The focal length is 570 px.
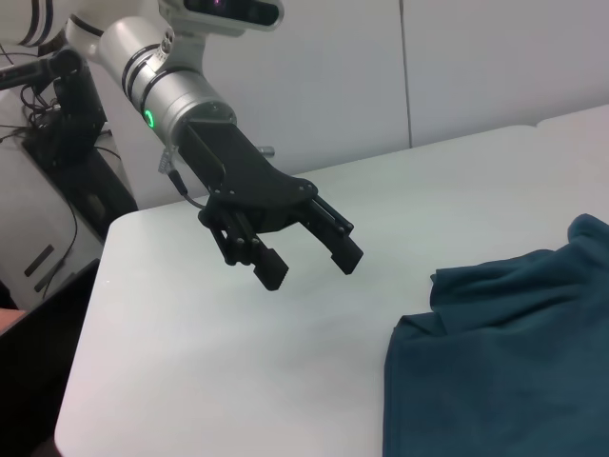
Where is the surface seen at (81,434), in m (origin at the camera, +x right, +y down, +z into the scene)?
(-0.175, 0.157, 0.444)

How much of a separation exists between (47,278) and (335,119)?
113.1cm

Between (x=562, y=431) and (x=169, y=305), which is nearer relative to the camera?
(x=562, y=431)

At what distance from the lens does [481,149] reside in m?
0.761

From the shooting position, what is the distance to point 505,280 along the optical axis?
0.508m

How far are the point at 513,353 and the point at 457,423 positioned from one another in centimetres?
7.8

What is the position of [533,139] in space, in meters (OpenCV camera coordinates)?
(0.292, -0.118, 0.761)

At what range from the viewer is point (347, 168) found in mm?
781

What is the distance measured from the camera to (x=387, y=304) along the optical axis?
0.514 meters

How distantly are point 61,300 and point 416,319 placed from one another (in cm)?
38.9

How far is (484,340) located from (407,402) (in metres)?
0.084

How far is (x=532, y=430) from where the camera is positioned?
1.247 feet

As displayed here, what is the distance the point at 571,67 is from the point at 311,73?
365 millimetres

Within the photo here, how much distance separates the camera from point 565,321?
459 mm

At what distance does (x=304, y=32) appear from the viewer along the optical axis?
2.360 feet

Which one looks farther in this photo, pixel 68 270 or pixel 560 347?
pixel 68 270

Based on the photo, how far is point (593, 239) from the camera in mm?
537

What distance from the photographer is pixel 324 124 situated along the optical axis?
30.73 inches

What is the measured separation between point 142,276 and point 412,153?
0.393 m

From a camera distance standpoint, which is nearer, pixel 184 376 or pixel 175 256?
pixel 184 376

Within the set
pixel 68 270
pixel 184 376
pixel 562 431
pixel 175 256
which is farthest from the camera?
pixel 68 270

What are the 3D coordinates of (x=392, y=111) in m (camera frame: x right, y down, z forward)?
(0.112, -0.161, 0.789)

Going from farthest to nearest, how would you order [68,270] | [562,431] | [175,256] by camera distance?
[68,270] > [175,256] > [562,431]
